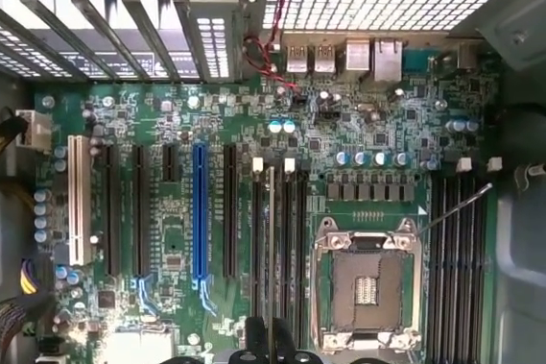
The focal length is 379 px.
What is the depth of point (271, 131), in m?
0.259
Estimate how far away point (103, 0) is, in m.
0.153
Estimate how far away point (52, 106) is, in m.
0.258
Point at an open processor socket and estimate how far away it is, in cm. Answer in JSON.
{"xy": [368, 286], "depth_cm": 26.3}
